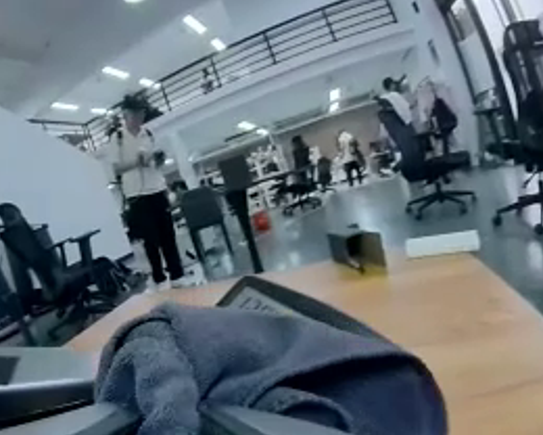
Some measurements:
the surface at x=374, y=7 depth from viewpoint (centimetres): 579
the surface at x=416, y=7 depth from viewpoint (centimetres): 495
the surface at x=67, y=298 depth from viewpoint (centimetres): 188
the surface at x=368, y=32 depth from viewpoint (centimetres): 581
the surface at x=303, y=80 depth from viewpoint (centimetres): 630
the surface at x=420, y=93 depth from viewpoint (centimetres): 491
